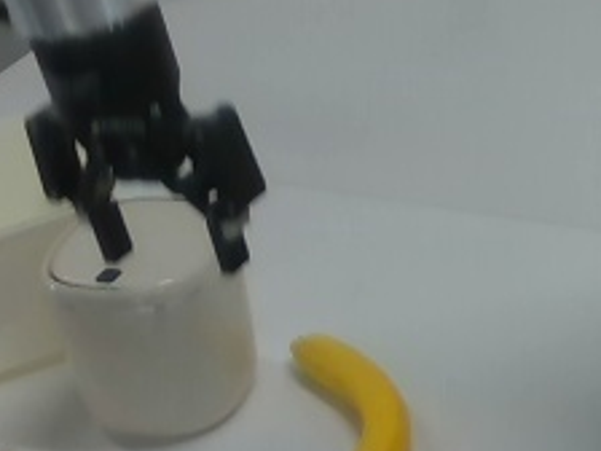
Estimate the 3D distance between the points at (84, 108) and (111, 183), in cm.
9.8
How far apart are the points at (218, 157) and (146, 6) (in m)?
0.096
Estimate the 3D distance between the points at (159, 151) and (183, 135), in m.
0.018
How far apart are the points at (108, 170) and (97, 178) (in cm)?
0.8
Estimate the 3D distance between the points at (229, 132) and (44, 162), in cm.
13.7
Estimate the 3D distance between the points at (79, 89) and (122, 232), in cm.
13.7
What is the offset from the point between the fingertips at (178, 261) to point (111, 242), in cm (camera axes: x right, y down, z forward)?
-4.3, -1.2, 1.2
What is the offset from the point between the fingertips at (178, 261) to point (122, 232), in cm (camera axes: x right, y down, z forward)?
-3.8, -1.9, 2.0
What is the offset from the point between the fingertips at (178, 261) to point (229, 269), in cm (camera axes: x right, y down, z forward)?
3.5, 0.5, -3.6
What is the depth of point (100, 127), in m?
0.943
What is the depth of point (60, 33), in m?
0.888
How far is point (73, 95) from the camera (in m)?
0.900
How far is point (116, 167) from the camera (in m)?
0.955
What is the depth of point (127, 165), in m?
0.949
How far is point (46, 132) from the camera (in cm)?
96.9
